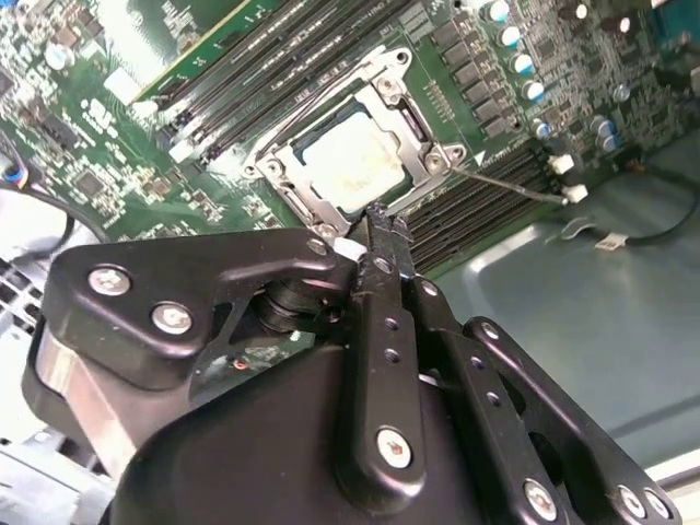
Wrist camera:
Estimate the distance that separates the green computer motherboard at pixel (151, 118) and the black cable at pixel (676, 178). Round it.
I'd say 10 in.

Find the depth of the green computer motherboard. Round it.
Depth: 8 in.

